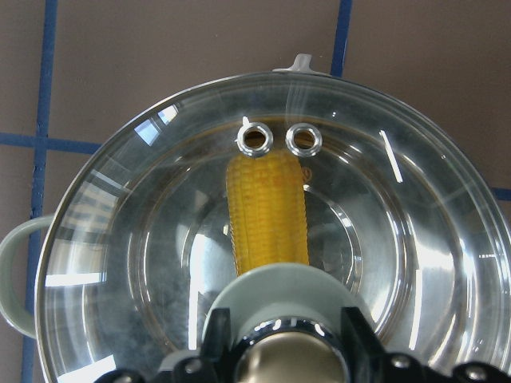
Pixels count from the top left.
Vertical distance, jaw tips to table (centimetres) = 16.4
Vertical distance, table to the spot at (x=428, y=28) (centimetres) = 0.0
